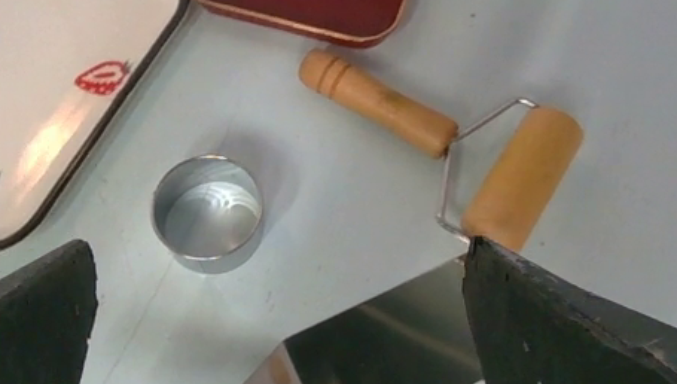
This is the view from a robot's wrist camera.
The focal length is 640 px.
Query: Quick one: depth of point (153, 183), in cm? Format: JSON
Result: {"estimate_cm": 42.8}
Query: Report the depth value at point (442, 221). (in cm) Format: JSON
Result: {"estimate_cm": 42.3}
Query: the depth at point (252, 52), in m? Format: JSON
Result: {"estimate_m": 0.474}
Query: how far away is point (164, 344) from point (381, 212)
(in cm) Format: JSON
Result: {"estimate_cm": 16.2}
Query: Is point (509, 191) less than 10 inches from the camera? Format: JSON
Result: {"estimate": false}
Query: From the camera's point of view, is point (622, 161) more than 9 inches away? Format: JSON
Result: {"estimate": true}
